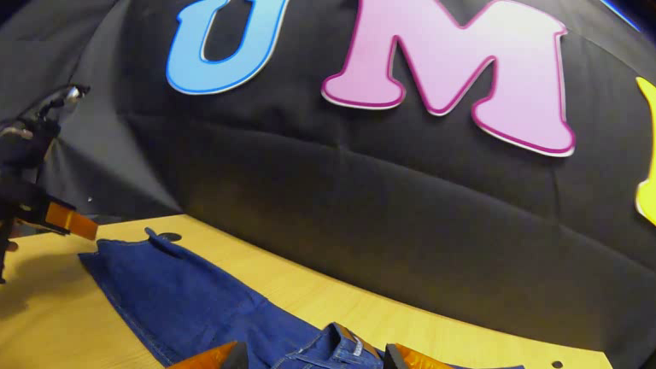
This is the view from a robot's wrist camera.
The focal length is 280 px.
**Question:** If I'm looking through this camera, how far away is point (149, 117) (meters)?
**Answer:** 0.598 m

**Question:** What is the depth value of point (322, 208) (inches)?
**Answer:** 17.9 in

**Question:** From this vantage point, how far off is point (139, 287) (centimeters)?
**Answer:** 29.9 cm

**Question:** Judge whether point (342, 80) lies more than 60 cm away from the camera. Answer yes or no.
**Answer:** no

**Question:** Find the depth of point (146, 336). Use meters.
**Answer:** 0.218 m

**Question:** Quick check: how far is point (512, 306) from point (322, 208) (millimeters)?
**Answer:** 375 mm

